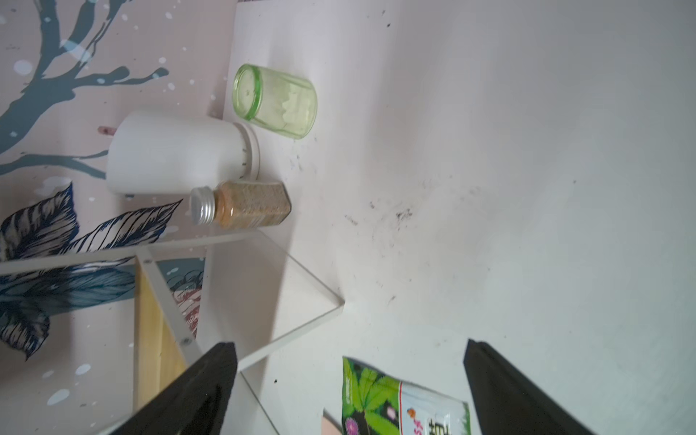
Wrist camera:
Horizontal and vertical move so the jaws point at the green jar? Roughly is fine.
Left 0.09 metres; up 0.07 metres
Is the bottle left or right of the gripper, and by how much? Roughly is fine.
Left 0.13 metres
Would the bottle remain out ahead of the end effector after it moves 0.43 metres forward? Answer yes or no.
No
